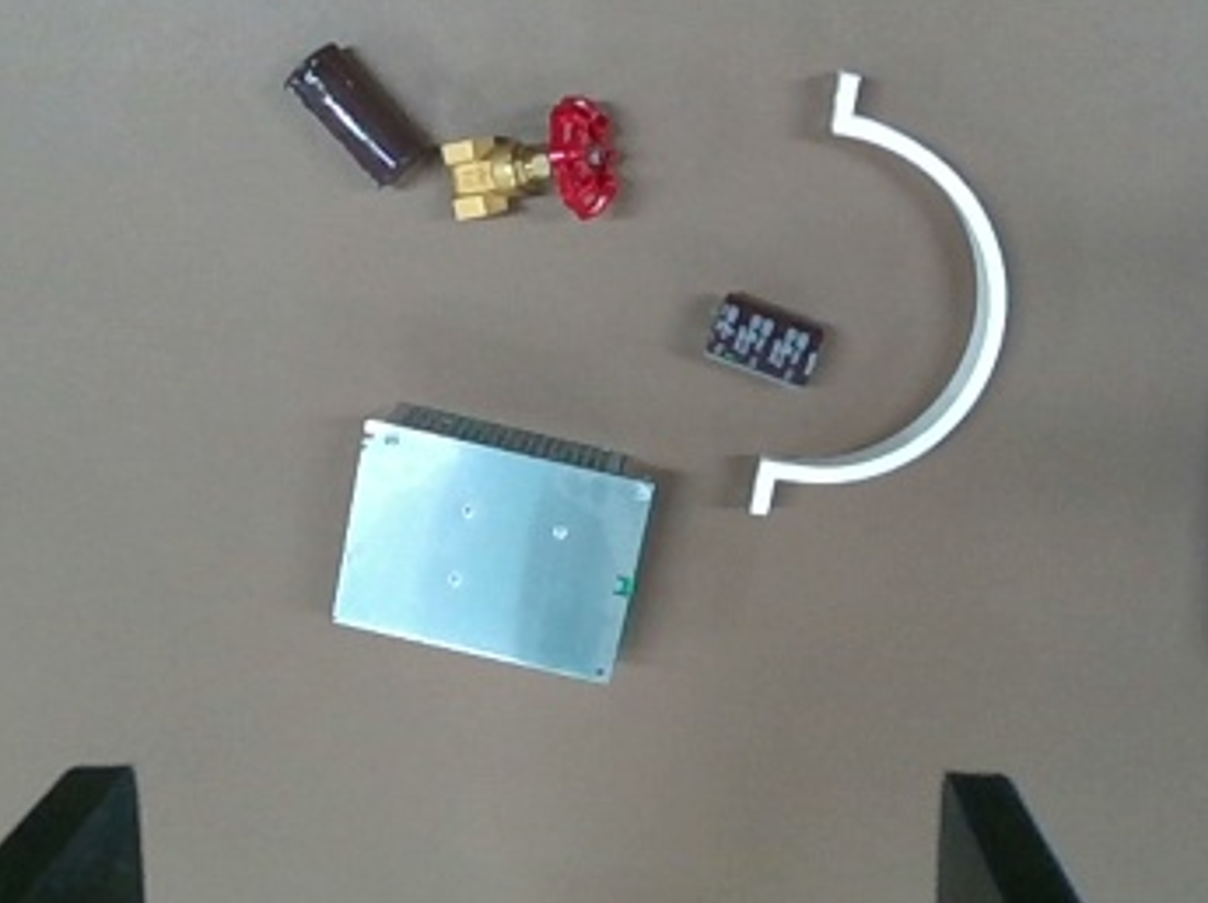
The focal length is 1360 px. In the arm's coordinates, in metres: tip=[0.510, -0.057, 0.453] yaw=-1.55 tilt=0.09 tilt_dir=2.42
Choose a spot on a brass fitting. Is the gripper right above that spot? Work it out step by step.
Brass fitting: pixel (491, 169)
Going straight down, the gripper lands at: (666, 310)
Gap right in the image ≈ -0.073 m
Gap up in the image ≈ 0.066 m
Image right, in the arm's axes = (cos(yaw), sin(yaw)) = (cos(-1.55), sin(-1.55)) = (0.021, -1.000)
Image up, in the arm's axes = (-sin(yaw), cos(yaw)) = (1.000, 0.021)
Move = gap right * image right + gap up * image up = -0.073 * (0.021, -1.000) + 0.066 * (1.000, 0.021) = (0.064, 0.074) m
New position = tip + move = (0.510, -0.057) + (0.064, 0.074) = (0.574, 0.017) m
Distance to move = sqrt(0.064^2 + 0.074^2) = 0.098 m
Lined up (within 0.02 m)? 0.098 >= 0.02, so no
